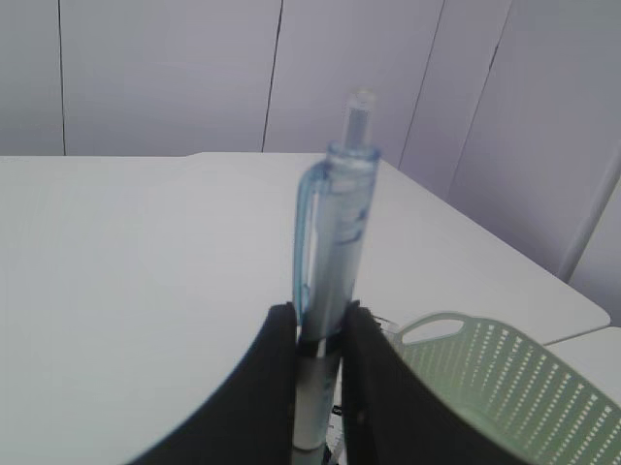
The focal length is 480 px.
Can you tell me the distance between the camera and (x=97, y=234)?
23.14 inches

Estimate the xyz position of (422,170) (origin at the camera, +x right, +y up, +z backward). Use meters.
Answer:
(0.265, 0.109, -1.133)

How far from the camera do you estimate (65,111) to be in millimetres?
873

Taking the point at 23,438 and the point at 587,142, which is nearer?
the point at 23,438

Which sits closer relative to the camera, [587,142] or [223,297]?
[223,297]

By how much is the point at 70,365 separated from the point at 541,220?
2.381 feet

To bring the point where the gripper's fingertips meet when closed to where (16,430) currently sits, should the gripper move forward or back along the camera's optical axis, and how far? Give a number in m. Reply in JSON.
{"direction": "forward", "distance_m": 0.225}

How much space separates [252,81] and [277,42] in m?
0.095

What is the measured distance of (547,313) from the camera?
0.620m

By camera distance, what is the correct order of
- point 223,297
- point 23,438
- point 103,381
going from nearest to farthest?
point 23,438
point 103,381
point 223,297

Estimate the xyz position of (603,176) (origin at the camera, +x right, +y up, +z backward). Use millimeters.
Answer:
(435, 59, -717)

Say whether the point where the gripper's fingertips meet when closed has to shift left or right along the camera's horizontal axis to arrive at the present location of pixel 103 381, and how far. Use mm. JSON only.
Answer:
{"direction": "left", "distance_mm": 174}

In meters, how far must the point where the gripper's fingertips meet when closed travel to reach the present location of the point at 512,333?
0.350

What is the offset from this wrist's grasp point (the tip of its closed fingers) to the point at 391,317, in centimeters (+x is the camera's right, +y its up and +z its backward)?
(9.1, -8.4, -42.9)

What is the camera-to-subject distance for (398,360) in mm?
92

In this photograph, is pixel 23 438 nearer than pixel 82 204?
Yes

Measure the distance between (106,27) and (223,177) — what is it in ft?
1.103

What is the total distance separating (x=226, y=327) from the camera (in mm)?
481

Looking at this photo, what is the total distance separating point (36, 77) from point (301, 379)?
35.27 inches

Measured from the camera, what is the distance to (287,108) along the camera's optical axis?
1.062 meters

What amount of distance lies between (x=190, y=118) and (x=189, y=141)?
0.050 m

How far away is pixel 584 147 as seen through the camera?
29.29 inches

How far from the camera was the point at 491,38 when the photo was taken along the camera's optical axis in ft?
3.075

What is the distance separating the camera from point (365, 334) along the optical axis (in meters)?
0.102

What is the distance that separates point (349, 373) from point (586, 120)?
78.6 centimetres

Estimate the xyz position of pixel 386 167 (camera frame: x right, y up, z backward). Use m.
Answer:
(0.163, 0.107, -1.026)

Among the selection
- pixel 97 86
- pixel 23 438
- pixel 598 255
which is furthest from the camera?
pixel 97 86
